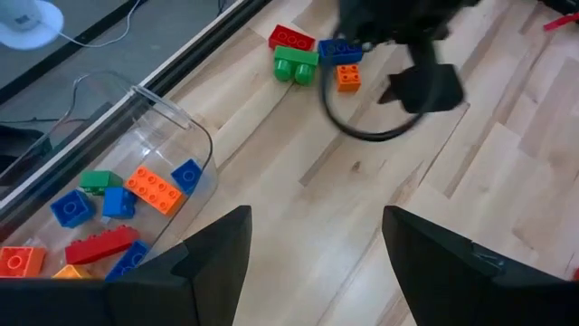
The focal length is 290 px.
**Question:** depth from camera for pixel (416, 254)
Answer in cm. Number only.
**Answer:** 8.2

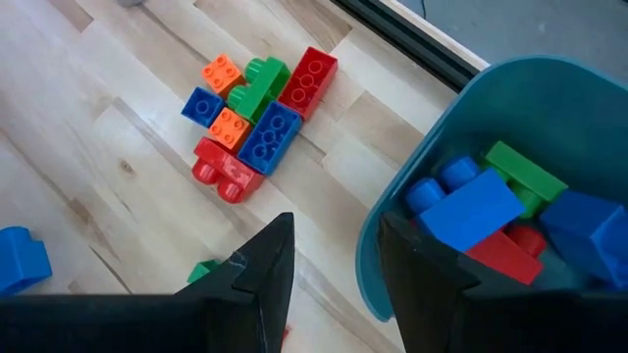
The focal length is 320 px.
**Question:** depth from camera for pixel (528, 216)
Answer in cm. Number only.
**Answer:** 25.4

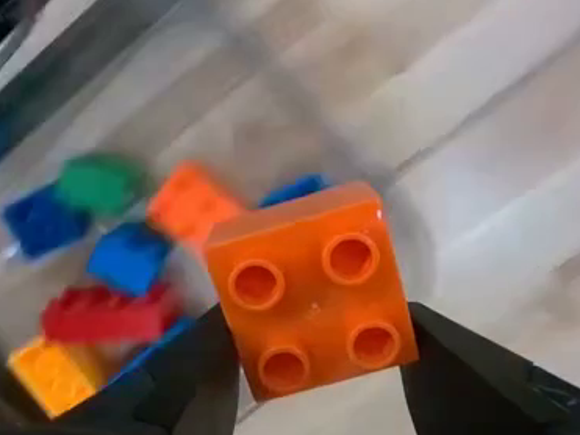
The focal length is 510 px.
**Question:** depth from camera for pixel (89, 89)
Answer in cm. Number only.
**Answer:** 26.7

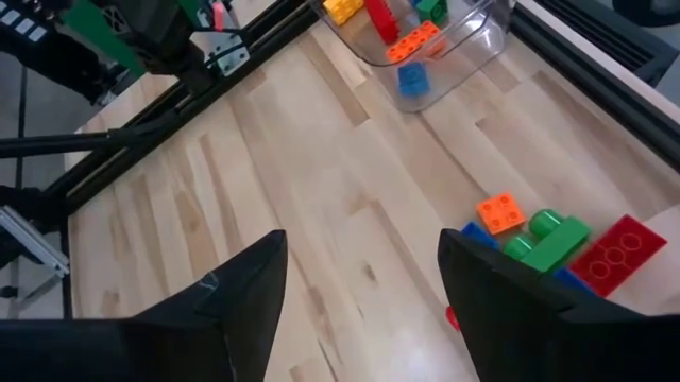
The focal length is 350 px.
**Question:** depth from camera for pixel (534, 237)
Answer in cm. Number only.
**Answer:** 30.6

